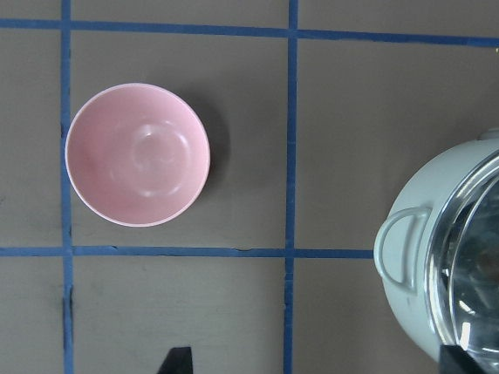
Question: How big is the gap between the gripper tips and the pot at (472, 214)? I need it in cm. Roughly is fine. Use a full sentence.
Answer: Right now, the pot at (472, 214) is 21 cm from the gripper tips.

